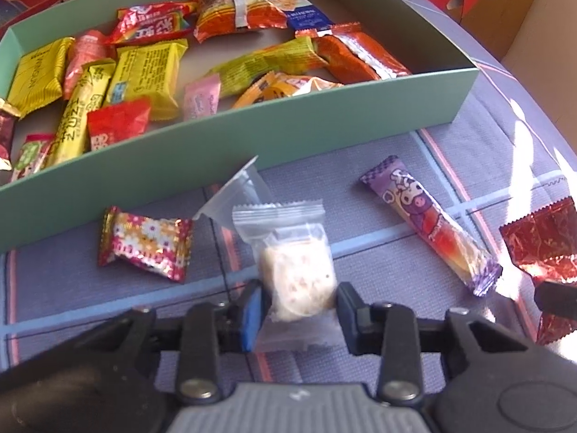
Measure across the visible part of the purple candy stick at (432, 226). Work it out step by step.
Real size ~ 2.2 cm
Edge pixels: (421, 238), (446, 213)
Size in pixels = sqrt((446 - 421)**2 + (238 - 213)**2) = 35 px
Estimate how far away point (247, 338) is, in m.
0.101
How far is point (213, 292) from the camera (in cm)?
17.9
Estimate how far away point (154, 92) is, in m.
0.219
